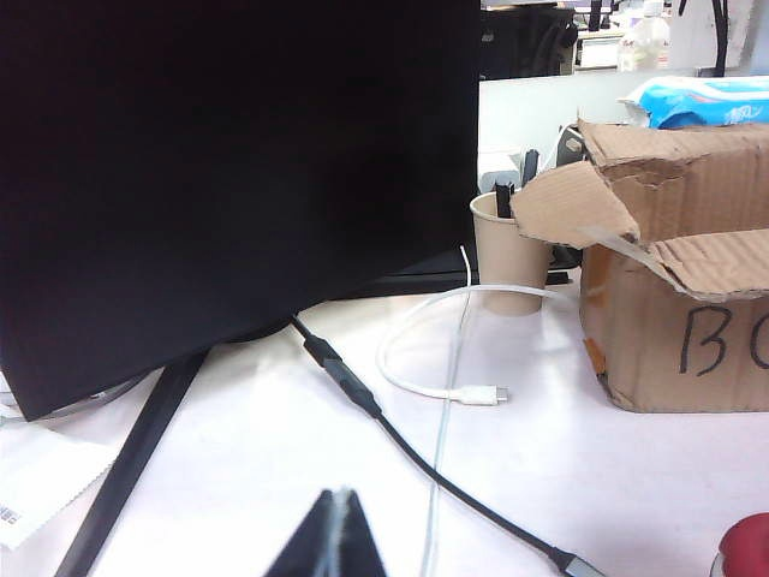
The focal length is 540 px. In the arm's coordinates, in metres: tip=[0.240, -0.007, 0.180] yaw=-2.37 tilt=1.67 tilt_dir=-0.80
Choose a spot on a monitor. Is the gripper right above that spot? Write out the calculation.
Monitor: at (230, 168)
Where the gripper would land: below the image
Error right in the image ≈ -0.093 m
Error up in the image ≈ 0.264 m
Image right, in the arm's axes = (cos(yaw), sin(yaw)) = (cos(-2.37), sin(-2.37)) = (-0.717, -0.697)
Image up, in the arm's axes = (-sin(yaw), cos(yaw)) = (0.697, -0.717)
Move = error right × image right + error up × image up = -0.093 × (-0.717, -0.697) + 0.264 × (0.697, -0.717) = (0.251, -0.124) m
Target = tip + move = (0.240, -0.007) + (0.251, -0.124) = (0.491, -0.131) m
Distance to move = √(0.251² + (-0.124)²) = 0.280 m
Lined up (within 0.02 m)? 0.280 ≥ 0.02, so no
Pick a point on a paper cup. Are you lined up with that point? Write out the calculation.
Paper cup: at (511, 257)
Where the gripper would land: below the image
Error right in the image ≈ 0.098 m
Error up in the image ≈ 0.355 m
Image right, in the arm's axes = (cos(yaw), sin(yaw)) = (cos(-2.37), sin(-2.37)) = (-0.717, -0.697)
Image up, in the arm's axes = (-sin(yaw), cos(yaw)) = (0.697, -0.717)
Move = error right × image right + error up × image up = 0.098 × (-0.717, -0.697) + 0.355 × (0.697, -0.717) = (0.177, -0.323) m
Target = tip + move = (0.240, -0.007) + (0.177, -0.323) = (0.417, -0.330) m
Distance to move = √(0.177² + (-0.323)²) = 0.368 m
Lined up (within 0.02 m)? 0.368 ≥ 0.02, so no
